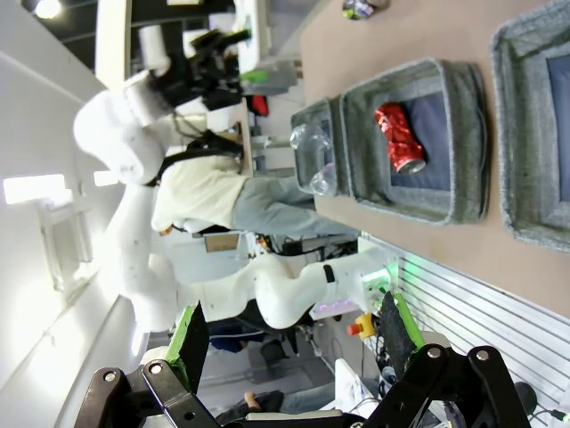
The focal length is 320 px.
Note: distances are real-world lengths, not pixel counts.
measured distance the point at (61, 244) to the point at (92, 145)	2554 millimeters.
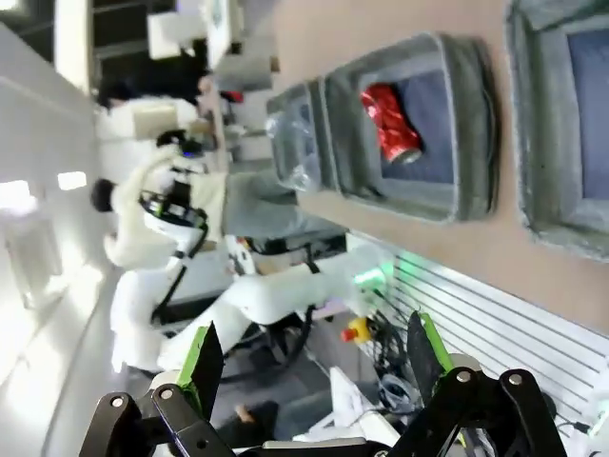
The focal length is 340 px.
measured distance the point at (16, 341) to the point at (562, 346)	2739 millimeters.
